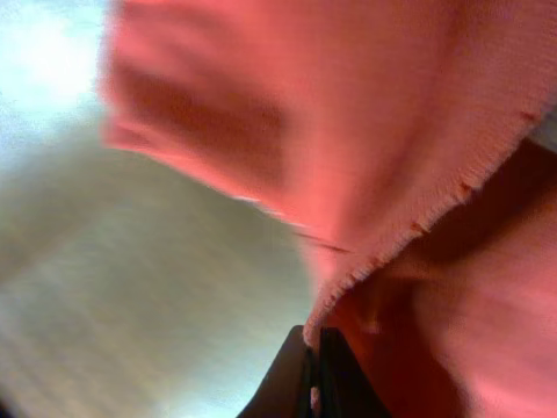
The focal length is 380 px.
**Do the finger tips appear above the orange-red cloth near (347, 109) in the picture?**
no

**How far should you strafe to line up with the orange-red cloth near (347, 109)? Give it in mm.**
right: 10

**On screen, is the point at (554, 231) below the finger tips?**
no

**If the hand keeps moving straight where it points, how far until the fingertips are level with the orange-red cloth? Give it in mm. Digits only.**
49

